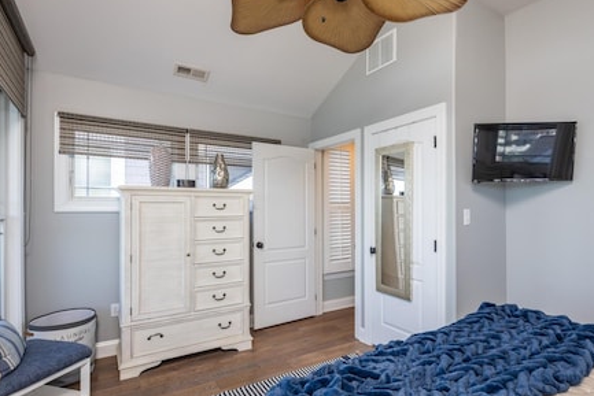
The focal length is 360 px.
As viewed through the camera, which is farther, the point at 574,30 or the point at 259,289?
the point at 259,289

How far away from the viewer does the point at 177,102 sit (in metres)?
3.60

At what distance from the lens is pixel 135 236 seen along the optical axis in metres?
2.83

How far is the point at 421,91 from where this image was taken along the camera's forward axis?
283 cm

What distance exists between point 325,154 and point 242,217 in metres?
1.53

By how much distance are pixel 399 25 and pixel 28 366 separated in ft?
11.4

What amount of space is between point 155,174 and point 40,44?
122 centimetres

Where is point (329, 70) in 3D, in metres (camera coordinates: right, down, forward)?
(0.36, -1.31, 3.73)

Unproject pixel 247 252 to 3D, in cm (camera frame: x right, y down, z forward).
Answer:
(-43, 51, 331)

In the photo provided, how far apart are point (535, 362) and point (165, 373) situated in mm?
2574

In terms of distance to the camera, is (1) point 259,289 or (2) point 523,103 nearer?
(2) point 523,103

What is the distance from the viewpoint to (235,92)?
12.2 ft

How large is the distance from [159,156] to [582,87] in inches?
128

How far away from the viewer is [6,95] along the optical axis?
8.19ft

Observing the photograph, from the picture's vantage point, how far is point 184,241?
3021mm

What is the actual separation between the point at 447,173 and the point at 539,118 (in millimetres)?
847

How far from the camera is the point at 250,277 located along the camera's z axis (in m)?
3.92

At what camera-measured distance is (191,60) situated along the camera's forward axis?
10.8 ft

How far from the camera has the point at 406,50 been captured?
2.99 m

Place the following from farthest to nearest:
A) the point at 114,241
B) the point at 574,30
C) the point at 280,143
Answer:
1. the point at 280,143
2. the point at 114,241
3. the point at 574,30

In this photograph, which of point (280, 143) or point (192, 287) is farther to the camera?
point (280, 143)

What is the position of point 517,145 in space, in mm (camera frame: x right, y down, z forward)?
(1620, -378, 2506)

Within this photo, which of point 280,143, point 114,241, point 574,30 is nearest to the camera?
point 574,30
